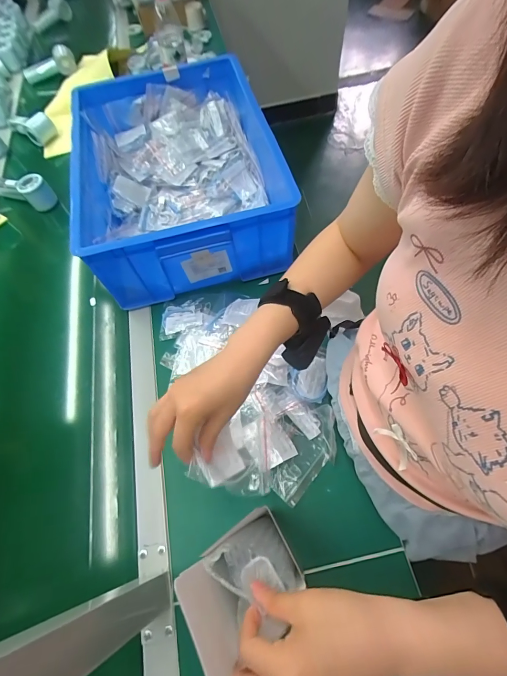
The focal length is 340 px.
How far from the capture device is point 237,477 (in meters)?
0.349

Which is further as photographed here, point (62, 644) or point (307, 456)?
point (307, 456)

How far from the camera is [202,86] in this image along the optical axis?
2.355 feet

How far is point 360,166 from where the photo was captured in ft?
6.081

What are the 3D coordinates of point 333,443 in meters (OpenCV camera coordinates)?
(0.109, 0.144, 0.460)

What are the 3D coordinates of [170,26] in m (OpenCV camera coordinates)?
(-0.210, -0.789, 0.853)

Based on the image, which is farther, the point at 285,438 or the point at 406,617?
the point at 285,438

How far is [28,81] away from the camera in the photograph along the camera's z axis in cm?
101.1

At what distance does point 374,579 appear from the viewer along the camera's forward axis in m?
0.413

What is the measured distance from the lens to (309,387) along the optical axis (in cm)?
51.2

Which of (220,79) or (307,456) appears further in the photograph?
(220,79)

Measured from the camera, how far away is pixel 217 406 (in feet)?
0.991

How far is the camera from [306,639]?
0.219 metres

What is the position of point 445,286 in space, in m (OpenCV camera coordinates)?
(0.113, -0.031, 0.198)

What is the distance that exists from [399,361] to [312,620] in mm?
186

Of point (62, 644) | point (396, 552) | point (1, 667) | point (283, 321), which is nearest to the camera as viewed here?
point (1, 667)

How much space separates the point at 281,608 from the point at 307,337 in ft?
0.792

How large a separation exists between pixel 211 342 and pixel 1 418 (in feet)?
3.274

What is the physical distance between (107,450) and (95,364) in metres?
0.153

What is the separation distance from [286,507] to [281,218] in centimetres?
41.9

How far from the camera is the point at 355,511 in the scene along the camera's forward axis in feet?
1.488

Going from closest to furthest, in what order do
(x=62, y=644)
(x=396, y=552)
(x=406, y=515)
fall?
1. (x=62, y=644)
2. (x=406, y=515)
3. (x=396, y=552)

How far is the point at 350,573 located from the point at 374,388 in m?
0.269
